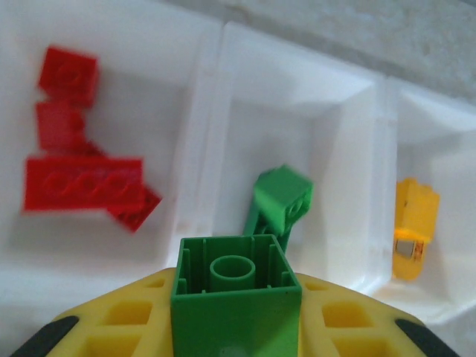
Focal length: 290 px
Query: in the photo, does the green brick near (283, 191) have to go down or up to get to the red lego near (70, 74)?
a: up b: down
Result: a
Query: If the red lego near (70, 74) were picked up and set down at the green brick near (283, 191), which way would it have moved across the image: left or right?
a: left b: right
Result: b
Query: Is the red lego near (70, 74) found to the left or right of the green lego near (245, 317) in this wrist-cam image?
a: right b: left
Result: b
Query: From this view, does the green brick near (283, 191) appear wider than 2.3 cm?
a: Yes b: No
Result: a
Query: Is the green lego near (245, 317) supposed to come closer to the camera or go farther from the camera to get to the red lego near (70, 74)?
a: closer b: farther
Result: b
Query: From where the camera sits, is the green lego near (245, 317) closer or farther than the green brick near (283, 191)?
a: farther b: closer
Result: b
